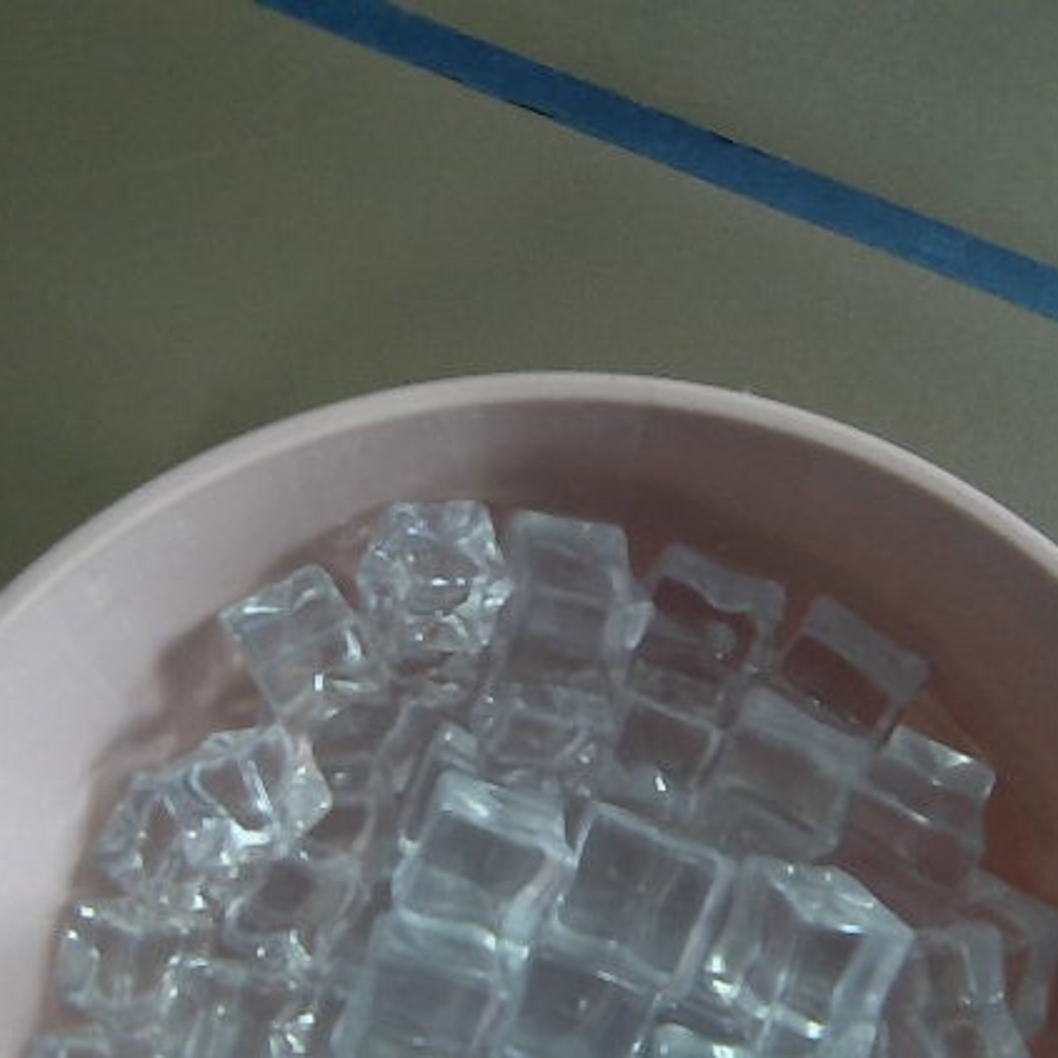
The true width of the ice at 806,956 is 2.9 cm.
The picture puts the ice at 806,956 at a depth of 18.8 cm.
